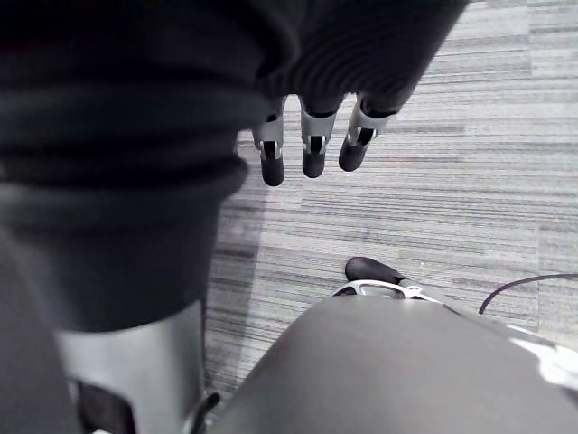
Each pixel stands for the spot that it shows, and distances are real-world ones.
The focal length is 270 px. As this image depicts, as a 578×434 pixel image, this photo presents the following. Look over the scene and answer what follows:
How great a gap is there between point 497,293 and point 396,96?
1.923 ft

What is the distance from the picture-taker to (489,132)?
577mm

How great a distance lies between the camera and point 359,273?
0.571 metres

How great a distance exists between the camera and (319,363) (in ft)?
0.387

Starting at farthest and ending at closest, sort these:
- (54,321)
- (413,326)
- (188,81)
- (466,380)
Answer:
(413,326), (466,380), (54,321), (188,81)

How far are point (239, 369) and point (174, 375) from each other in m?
0.615

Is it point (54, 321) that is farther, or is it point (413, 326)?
point (413, 326)

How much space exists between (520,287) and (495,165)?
0.245 meters

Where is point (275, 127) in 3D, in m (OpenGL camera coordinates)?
(-0.003, 0.044, -0.120)

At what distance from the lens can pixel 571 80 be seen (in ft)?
1.803

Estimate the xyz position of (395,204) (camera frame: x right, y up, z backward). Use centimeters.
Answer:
(25.0, 5.2, -60.4)

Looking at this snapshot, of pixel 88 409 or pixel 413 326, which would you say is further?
pixel 413 326

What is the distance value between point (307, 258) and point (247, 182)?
0.843 ft

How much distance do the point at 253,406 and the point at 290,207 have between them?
0.587 metres

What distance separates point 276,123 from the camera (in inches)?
4.63

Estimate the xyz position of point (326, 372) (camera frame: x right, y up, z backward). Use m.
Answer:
(0.018, -0.060, -0.113)

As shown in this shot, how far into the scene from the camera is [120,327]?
0.214ft

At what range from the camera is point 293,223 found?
2.177ft

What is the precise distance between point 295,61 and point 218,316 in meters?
0.677

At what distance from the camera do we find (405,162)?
61.7cm

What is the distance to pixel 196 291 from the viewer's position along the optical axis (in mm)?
72

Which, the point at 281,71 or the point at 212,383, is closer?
the point at 281,71

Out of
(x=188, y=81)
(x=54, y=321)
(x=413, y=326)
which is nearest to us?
(x=188, y=81)
